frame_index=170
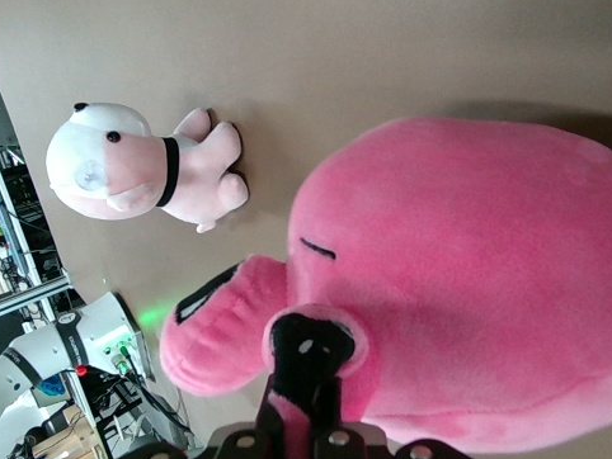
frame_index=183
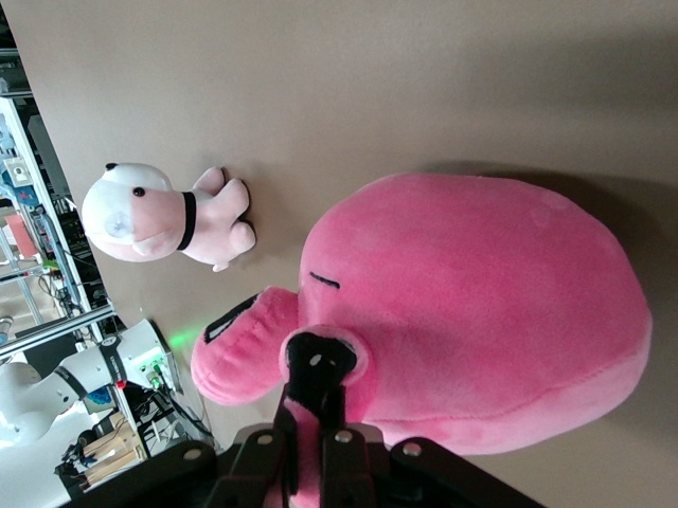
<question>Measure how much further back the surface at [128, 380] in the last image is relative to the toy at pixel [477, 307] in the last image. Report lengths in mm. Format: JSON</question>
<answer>{"estimate_mm": 964}</answer>
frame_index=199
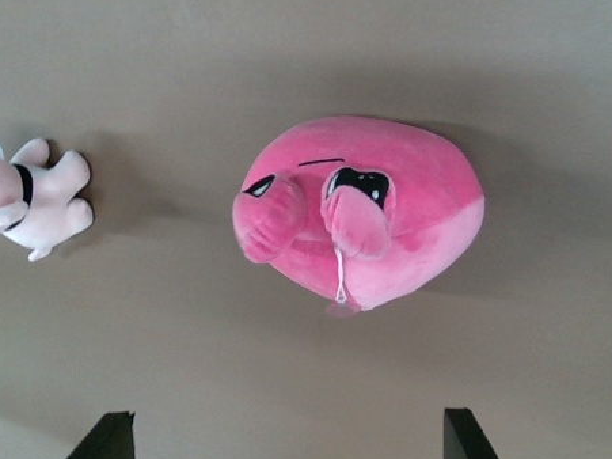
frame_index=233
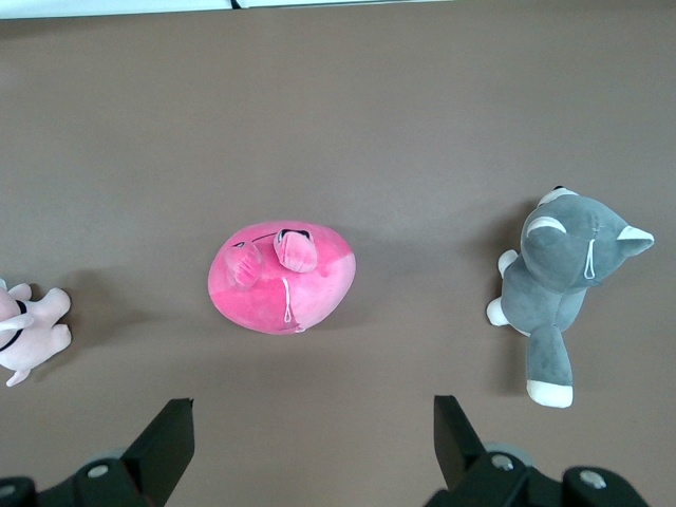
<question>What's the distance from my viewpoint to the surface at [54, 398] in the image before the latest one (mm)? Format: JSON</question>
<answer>{"estimate_mm": 770}</answer>
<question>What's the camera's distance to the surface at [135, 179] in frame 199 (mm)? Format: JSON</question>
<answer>{"estimate_mm": 586}</answer>
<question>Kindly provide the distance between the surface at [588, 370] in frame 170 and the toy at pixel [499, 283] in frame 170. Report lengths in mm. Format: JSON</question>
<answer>{"estimate_mm": 43}</answer>
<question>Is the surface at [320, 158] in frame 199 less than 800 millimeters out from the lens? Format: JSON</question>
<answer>{"estimate": true}</answer>
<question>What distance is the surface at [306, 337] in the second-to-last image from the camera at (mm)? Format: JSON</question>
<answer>{"estimate_mm": 560}</answer>
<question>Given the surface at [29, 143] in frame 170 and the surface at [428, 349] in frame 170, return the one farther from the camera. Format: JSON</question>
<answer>{"estimate": "surface at [29, 143] in frame 170"}</answer>
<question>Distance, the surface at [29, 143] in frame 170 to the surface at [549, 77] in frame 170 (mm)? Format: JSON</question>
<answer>{"estimate_mm": 1532}</answer>
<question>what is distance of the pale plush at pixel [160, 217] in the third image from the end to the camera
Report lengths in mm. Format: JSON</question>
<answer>{"estimate_mm": 438}</answer>
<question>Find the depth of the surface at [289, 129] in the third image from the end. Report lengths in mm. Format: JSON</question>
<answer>{"estimate_mm": 405}</answer>
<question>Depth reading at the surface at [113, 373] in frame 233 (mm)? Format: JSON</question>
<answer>{"estimate_mm": 619}</answer>
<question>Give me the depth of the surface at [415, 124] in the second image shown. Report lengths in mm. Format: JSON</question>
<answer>{"estimate_mm": 293}</answer>
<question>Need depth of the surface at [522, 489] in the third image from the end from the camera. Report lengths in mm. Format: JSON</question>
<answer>{"estimate_mm": 337}</answer>
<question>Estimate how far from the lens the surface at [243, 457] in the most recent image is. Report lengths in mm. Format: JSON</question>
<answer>{"estimate_mm": 617}</answer>
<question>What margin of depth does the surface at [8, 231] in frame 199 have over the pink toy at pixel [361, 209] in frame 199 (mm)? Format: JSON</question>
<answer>{"estimate_mm": 278}</answer>
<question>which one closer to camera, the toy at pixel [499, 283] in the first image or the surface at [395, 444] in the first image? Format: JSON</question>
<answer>{"estimate": "toy at pixel [499, 283] in the first image"}</answer>
